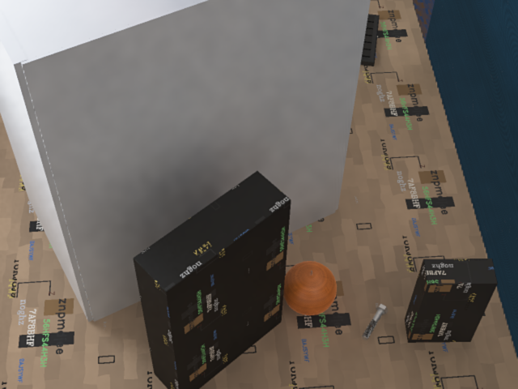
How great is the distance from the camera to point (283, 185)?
4.022 ft

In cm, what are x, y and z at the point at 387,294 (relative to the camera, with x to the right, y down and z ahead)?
(19.1, 14.9, 127.2)

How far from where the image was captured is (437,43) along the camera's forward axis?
92.80 inches

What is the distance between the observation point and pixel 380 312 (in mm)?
1240

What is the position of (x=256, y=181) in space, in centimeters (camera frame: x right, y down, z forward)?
(-0.2, -1.6, 101.9)

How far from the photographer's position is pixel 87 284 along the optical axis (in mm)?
1158

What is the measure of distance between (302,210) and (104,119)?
447mm

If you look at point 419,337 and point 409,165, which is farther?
point 409,165

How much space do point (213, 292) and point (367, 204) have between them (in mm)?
439

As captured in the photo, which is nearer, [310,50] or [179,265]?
[179,265]

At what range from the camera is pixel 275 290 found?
3.766 ft

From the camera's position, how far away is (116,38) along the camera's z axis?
86.3 cm

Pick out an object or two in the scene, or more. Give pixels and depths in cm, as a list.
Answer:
- bolt (375, 320): 123.1 cm

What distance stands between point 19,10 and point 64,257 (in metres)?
0.410

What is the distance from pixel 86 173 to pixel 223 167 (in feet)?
0.660

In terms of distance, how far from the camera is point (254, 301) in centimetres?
111.9

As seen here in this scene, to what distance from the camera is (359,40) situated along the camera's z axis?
106.8cm

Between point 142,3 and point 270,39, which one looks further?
point 270,39
